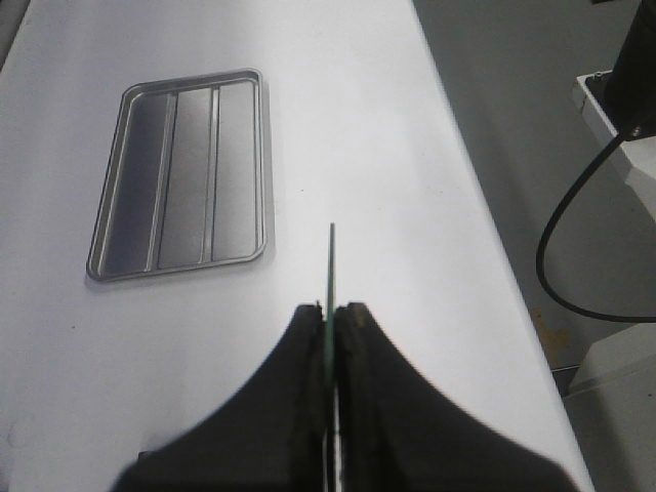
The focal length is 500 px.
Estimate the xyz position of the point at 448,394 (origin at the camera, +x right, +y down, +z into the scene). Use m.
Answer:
(0.077, 0.108, 0.326)

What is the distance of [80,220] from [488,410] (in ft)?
1.125

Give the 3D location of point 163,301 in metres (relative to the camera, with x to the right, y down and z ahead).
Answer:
(-0.122, 0.057, 0.374)

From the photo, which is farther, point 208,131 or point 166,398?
point 208,131

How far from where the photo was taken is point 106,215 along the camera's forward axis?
0.420 m

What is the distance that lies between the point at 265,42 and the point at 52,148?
0.240m

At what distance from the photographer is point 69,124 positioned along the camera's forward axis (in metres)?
0.491

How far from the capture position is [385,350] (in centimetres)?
9.0

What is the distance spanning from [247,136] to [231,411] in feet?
1.362

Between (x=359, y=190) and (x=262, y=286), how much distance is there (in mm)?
116

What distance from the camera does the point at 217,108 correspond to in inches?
19.39

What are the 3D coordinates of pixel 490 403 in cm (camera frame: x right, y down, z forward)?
(10.2, 11.2, 32.1)

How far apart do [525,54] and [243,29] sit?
127.5 cm

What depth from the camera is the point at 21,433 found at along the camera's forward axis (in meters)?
0.325

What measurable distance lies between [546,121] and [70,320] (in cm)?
137.2

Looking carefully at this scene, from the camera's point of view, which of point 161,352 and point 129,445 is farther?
point 161,352

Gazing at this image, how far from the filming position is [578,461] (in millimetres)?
300

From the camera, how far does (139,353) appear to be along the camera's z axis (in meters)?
0.353

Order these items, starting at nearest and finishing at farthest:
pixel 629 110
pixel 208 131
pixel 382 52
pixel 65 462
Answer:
pixel 65 462 < pixel 629 110 < pixel 208 131 < pixel 382 52

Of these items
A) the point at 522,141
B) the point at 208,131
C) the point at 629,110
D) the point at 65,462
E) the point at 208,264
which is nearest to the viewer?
the point at 65,462

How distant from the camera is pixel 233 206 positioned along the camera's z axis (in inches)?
16.53

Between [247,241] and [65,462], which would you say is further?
[247,241]

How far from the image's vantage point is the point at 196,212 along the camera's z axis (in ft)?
1.371
